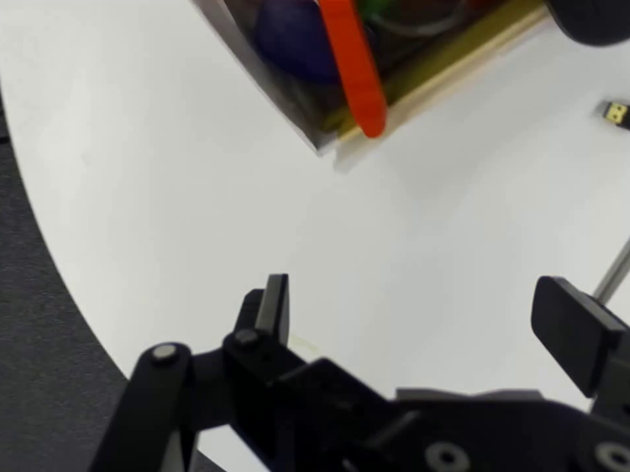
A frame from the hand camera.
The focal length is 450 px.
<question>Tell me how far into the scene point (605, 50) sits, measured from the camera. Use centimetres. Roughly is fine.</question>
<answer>30 centimetres, roughly.</answer>
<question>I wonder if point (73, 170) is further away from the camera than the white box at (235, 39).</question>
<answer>yes</answer>
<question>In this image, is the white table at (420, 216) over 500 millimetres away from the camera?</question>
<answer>no</answer>
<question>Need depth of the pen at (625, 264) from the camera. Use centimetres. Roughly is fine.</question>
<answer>Its depth is about 37 centimetres.</answer>
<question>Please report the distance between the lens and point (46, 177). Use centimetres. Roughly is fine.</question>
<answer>Its depth is about 39 centimetres.</answer>
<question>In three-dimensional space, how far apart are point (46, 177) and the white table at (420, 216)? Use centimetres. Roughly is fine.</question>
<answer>My estimate is 32 centimetres.</answer>
